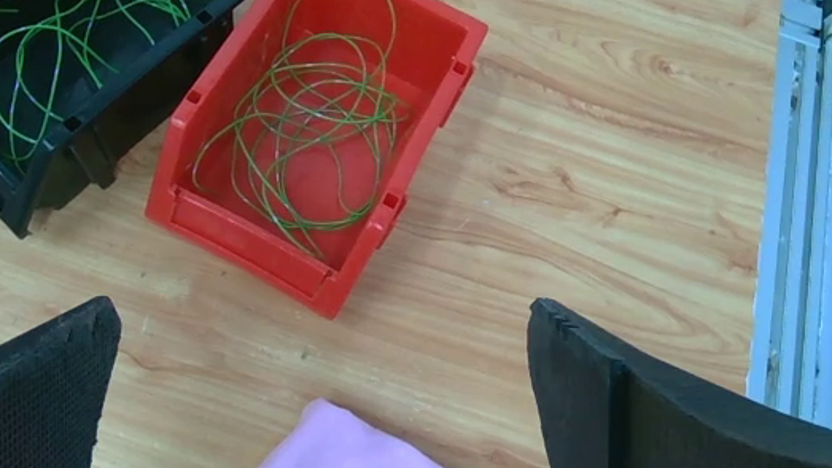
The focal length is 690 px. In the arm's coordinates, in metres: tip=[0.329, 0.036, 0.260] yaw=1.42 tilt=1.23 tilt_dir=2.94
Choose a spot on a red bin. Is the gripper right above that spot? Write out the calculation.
Red bin: at (317, 183)
Where the gripper would land: (279, 416)
Gap right in the picture ≈ 0.018 m
Gap up in the picture ≈ 0.138 m
Picture right, in the arm's axes = (cos(yaw), sin(yaw)) = (cos(1.42), sin(1.42)) = (0.150, 0.989)
Picture up, in the arm's axes = (-sin(yaw), cos(yaw)) = (-0.989, 0.150)
Move = gap right × picture right + gap up × picture up = 0.018 × (0.150, 0.989) + 0.138 × (-0.989, 0.150) = (-0.134, 0.039) m
New position = tip + move = (0.329, 0.036) + (-0.134, 0.039) = (0.195, 0.075) m
Distance to move = √((-0.134)² + 0.039²) = 0.140 m
Lined up (within 0.02 m)? 0.140 ≥ 0.02, so no
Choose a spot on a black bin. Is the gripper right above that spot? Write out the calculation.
Black bin: at (97, 115)
Where the gripper would land: (279, 416)
Gap right in the picture ≈ -0.098 m
Gap up in the picture ≈ 0.136 m
Picture right, in the arm's axes = (cos(yaw), sin(yaw)) = (cos(1.42), sin(1.42)) = (0.150, 0.989)
Picture up, in the arm's axes = (-sin(yaw), cos(yaw)) = (-0.989, 0.150)
Move = gap right × picture right + gap up × picture up = -0.098 × (0.150, 0.989) + 0.136 × (-0.989, 0.150) = (-0.149, -0.077) m
New position = tip + move = (0.329, 0.036) + (-0.149, -0.077) = (0.180, -0.041) m
Distance to move = √((-0.149)² + (-0.077)²) = 0.168 m
Lined up (within 0.02 m)? 0.168 ≥ 0.02, so no
